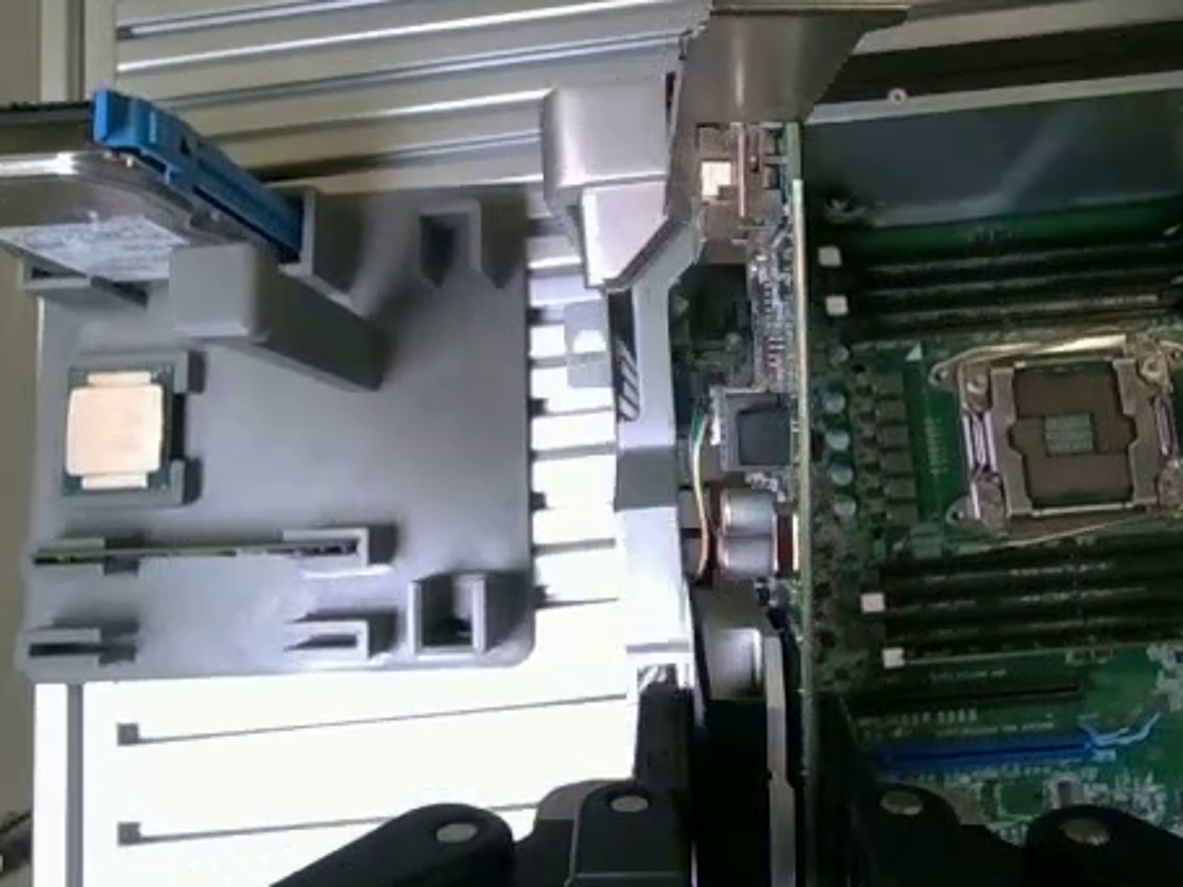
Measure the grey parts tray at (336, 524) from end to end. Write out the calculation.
True size: about 21.6 cm
Edges: (37, 442), (525, 429)
Size in pixels = sqrt((525 - 37)^2 + (442 - 429)^2) = 488 px
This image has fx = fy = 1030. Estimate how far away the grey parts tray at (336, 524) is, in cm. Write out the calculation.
Distance = focal length * true size / size in pixels = 1030 * 21.6 / 488 = 45.6 cm
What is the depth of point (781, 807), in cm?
12.6
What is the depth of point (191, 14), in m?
0.486
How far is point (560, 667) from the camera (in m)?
0.427
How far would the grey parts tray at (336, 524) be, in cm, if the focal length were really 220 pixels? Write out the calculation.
Distance = focal length * true size / size in pixels = 220 * 21.6 / 488 = 9.7 cm
